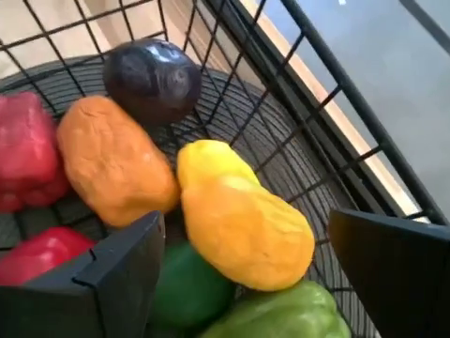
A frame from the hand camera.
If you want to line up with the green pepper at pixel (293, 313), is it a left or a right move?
right

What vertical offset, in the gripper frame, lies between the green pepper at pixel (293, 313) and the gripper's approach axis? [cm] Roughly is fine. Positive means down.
6

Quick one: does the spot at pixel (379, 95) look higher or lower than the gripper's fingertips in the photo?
higher

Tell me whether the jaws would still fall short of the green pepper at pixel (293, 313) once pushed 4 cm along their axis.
nope

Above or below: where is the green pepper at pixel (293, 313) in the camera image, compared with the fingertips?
below

